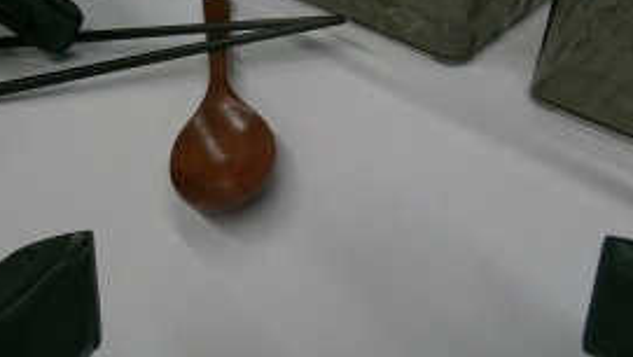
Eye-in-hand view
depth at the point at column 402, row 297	0.158 meters.
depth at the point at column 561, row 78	0.206 meters.
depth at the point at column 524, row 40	0.248 meters.
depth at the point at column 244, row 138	0.189 meters.
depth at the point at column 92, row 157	0.218 meters.
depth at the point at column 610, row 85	0.194 meters.
